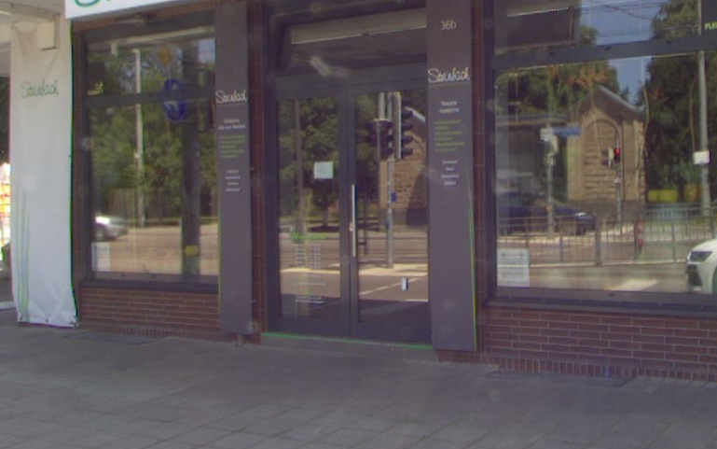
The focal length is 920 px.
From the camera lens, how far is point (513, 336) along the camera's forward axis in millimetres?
7223

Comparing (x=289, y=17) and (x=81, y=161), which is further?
(x=81, y=161)

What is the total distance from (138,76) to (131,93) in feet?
0.73

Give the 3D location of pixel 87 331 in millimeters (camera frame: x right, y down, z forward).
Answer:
(-2827, 1079, 9805)

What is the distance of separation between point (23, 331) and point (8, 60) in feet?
12.3

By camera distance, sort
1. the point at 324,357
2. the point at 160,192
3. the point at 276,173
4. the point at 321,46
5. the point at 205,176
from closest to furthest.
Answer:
the point at 324,357 < the point at 276,173 < the point at 321,46 < the point at 160,192 < the point at 205,176

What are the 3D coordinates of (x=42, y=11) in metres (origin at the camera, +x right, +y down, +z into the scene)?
(-3.32, -2.16, 9.89)

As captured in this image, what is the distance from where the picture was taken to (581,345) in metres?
6.89

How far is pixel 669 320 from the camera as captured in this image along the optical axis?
6.51 m

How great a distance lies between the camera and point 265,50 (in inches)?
340

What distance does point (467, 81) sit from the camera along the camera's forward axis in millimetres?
7208

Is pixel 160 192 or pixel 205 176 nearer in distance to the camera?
pixel 160 192

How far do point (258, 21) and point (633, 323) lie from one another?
4315 millimetres

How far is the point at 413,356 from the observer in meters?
7.67

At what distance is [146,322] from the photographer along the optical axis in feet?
31.3

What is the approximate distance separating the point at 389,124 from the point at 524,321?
8.33m

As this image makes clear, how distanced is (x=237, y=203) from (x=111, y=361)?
1752 mm

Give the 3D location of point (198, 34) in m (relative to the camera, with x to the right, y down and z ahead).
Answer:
(-1.61, -1.86, 9.39)

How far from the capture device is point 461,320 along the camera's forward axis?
728cm

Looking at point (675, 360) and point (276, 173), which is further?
point (276, 173)

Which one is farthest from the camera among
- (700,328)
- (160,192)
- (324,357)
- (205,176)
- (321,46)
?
(205,176)

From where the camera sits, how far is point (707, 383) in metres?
6.30

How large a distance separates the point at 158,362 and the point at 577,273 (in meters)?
3.69
